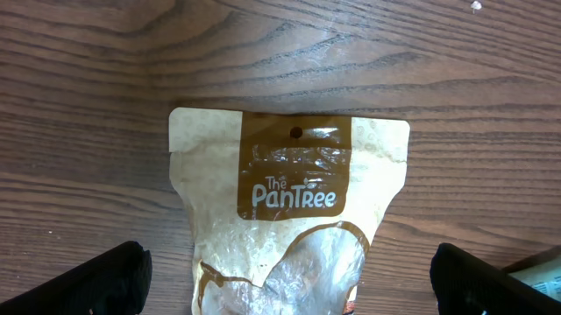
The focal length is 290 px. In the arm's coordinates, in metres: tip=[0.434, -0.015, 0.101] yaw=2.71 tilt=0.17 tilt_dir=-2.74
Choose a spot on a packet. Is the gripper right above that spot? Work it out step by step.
Packet: at (287, 180)
Where the gripper would land: (264, 171)
Error right in the image ~ 0.013 m
Error up in the image ~ -0.006 m
Image right, in the arm's axes = (cos(yaw), sin(yaw)) = (cos(2.71), sin(2.71)) = (-0.908, 0.418)
Image up, in the arm's axes = (-sin(yaw), cos(yaw)) = (-0.418, -0.908)
Move = error right * image right + error up * image up = 0.013 * (-0.908, 0.418) + (-0.006) * (-0.418, -0.908) = (-0.009, 0.011) m
Goal = tip + move = (0.434, -0.015) + (-0.009, 0.011) = (0.425, -0.004) m
Length of the move = sqrt((-0.009)**2 + 0.011**2) = 0.014 m
Lined up (within 0.02 m)? 0.014 < 0.02, so yes
